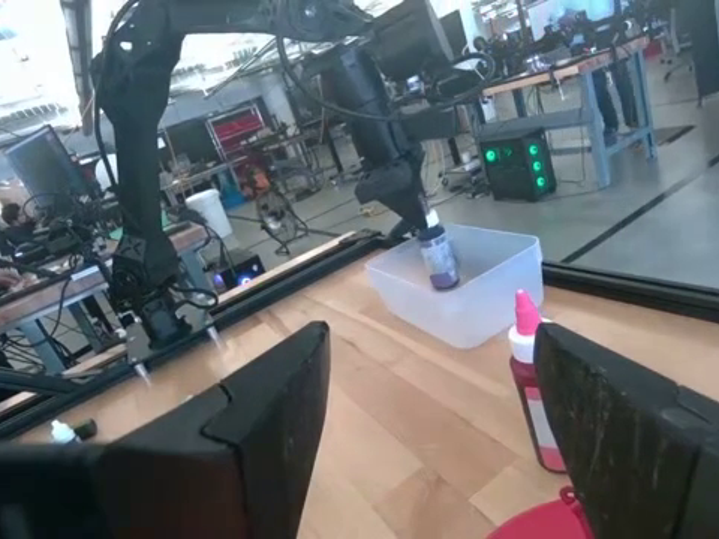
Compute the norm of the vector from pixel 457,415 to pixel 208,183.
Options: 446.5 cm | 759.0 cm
446.5 cm

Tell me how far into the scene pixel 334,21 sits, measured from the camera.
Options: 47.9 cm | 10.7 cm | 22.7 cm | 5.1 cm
47.9 cm

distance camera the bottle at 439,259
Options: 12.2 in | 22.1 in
22.1 in

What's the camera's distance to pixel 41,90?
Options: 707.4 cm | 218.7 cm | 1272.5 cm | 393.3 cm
393.3 cm

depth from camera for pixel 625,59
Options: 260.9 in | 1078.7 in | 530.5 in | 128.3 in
128.3 in

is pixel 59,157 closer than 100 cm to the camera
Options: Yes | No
No

